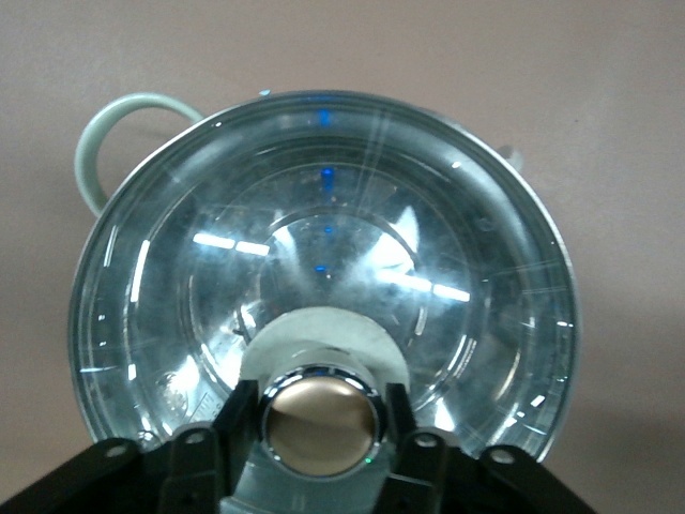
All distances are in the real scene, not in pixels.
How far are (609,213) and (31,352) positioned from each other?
1.554 feet

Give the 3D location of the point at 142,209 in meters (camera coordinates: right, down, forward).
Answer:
(-0.094, -0.024, 0.191)

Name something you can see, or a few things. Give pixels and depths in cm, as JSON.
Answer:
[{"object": "lid", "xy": [321, 225], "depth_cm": 23.7}, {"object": "tan knob", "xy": [321, 420], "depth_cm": 13.5}]

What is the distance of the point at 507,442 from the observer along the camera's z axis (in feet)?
0.70

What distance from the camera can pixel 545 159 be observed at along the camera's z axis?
0.31m

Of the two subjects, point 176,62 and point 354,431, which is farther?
point 176,62

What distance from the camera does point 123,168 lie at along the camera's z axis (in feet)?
1.02

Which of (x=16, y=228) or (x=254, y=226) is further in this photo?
(x=16, y=228)

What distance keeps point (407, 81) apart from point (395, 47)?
0.03m

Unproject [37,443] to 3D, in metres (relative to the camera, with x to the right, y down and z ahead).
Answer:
(-0.259, 0.153, 0.346)

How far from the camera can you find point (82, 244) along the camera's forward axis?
1.049ft

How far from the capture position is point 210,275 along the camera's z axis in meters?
0.23

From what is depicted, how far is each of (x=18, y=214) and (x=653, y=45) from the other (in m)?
0.49

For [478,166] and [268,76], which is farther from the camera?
[268,76]

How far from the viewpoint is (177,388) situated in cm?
22.1

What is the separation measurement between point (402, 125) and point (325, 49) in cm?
14.9

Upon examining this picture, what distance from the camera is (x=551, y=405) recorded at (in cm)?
20.6

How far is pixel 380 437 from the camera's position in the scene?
138 mm
